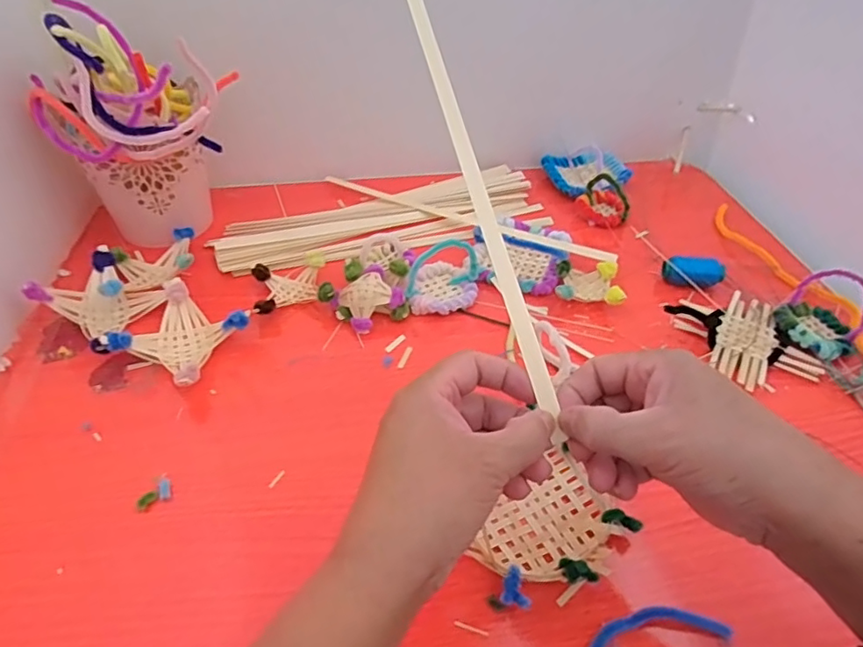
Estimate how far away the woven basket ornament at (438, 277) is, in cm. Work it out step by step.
Opposite edges: (406, 276), (479, 276)
Real size ~ 6.7 cm
Size in pixels = 479 - 406 = 73 px
Focal length ~ 560 px
Depth = focal length * real size / size in pixels = 560 * 6.7 / 73 = 51.4 cm
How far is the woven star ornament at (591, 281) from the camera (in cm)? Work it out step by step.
Opposite edges: (554, 290), (626, 296)
Real size ~ 6.9 cm
Size in pixels = sqrt((626 - 554)**2 + (296 - 290)**2) = 72 px
Depth = focal length * real size / size in pixels = 560 * 6.9 / 72 = 53.7 cm
